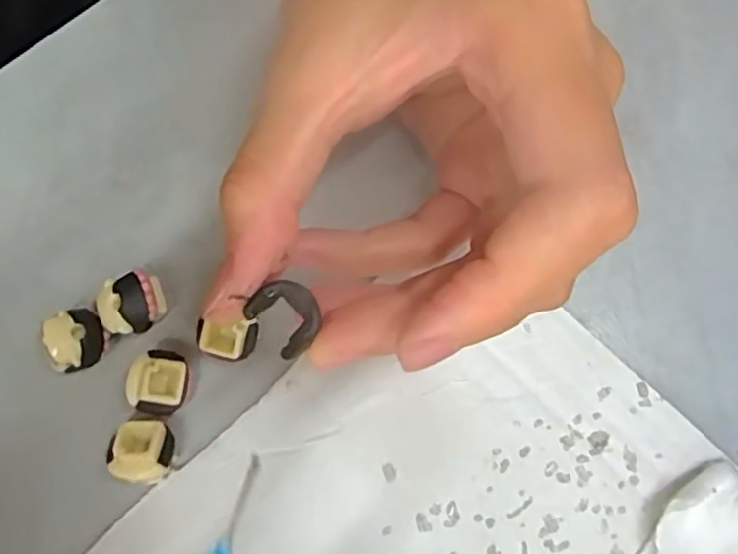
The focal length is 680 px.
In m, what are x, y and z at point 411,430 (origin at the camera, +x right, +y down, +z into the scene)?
(0.011, 0.041, 0.185)

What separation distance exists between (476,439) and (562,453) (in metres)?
0.023

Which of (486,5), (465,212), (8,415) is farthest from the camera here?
(8,415)

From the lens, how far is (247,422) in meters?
0.183

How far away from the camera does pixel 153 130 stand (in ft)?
0.680

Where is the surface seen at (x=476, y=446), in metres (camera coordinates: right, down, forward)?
(0.029, 0.045, 0.185)

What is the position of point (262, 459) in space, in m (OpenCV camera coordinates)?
(-0.028, 0.048, 0.181)

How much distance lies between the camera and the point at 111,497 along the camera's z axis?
0.586 feet

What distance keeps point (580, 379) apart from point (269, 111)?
112 mm

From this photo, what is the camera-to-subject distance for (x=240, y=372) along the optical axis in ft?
0.617

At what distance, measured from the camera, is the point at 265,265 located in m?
0.134

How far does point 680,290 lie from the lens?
7.92 inches

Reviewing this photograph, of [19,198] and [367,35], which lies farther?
[19,198]

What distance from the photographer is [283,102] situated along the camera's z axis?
141 millimetres

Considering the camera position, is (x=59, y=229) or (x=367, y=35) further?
(x=59, y=229)

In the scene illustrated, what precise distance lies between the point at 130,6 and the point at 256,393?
0.131 meters

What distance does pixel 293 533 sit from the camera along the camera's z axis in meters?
0.176

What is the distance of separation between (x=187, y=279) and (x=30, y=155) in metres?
0.062

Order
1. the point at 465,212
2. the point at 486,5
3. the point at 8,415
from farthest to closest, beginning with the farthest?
the point at 8,415 > the point at 465,212 > the point at 486,5

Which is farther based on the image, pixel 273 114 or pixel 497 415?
pixel 497 415

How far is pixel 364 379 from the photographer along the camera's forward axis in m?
0.187

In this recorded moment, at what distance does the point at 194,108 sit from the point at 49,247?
6.0 centimetres
